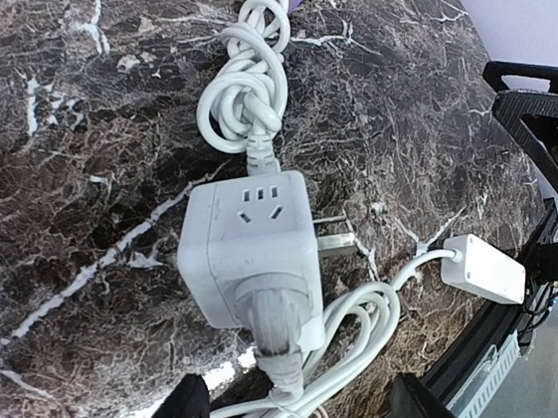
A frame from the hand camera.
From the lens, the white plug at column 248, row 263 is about 0.128 m away.
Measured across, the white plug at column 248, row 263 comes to 0.053 m.
